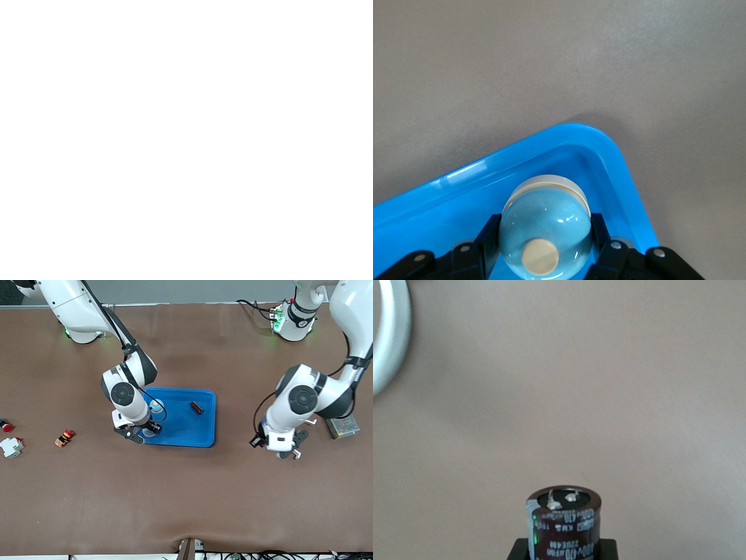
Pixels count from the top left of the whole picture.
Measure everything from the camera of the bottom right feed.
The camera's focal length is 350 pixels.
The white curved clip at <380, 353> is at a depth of 10.9 inches.
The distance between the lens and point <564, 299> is 11.2 inches.
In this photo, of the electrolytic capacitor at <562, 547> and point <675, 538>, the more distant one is point <675, 538>.
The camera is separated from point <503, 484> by 12.2 inches.
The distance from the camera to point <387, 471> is 12.3 inches.
